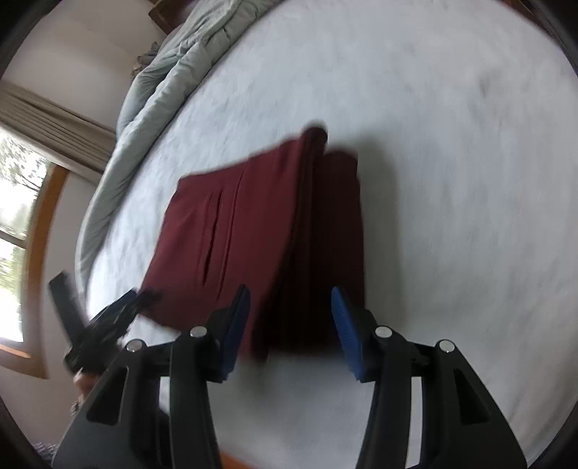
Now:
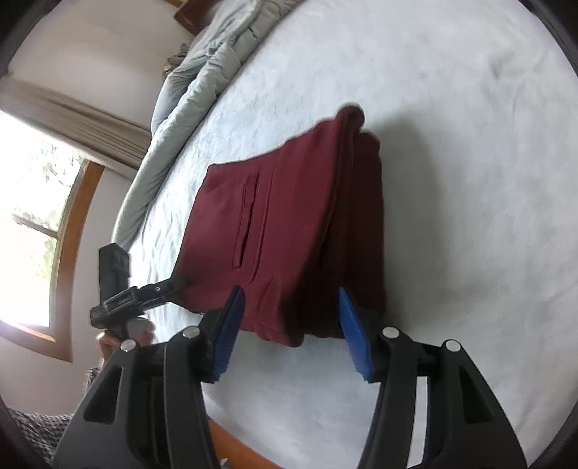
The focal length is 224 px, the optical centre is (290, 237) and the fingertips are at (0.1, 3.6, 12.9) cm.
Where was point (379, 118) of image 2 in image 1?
[361, 130]
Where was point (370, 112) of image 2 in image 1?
[351, 123]
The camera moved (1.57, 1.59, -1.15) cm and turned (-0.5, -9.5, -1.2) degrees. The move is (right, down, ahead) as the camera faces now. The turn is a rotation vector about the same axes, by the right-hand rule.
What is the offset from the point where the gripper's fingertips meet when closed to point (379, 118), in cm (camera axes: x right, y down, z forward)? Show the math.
Match in image 1: (361, 130)
Lens distortion: too large to triangulate
Estimated depth ≈ 20.5 cm
Right of the camera ≈ 9.7 cm
Down from the camera ≈ -13.1 cm
From the fingertips = (right, down, depth) − fingertips = (9.7, -13.1, 20.5) − (0.1, 3.6, 12.9) = (9.6, -16.7, 7.6) cm
Is that point where the fingertips would close? no
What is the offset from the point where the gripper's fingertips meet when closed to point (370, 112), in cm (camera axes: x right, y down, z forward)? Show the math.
Match in image 1: (351, 123)
Lens distortion: too large to triangulate
Estimated depth ≈ 21.7 cm
Right of the camera ≈ 9.3 cm
Down from the camera ≈ -14.6 cm
From the fingertips = (right, down, depth) − fingertips = (9.3, -14.6, 21.7) − (0.1, 3.6, 12.9) = (9.2, -18.2, 8.8) cm
Is that point where the fingertips would close? no
